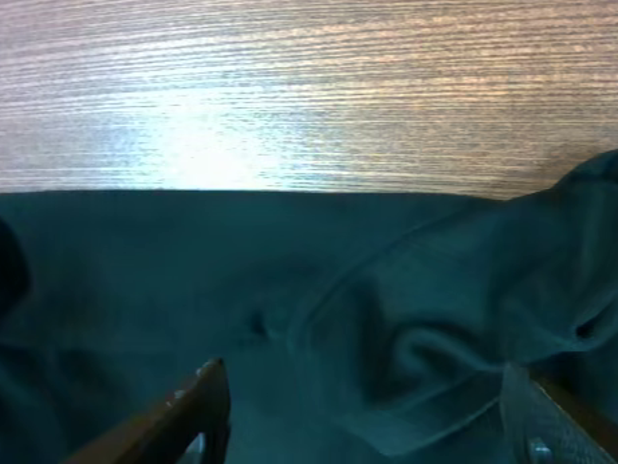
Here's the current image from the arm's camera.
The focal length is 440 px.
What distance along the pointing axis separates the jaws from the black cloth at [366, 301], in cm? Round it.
10

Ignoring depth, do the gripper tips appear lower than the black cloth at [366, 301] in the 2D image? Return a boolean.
true

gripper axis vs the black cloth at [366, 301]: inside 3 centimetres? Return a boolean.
false

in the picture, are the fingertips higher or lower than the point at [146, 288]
lower

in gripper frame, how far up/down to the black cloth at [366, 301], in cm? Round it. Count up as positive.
-5

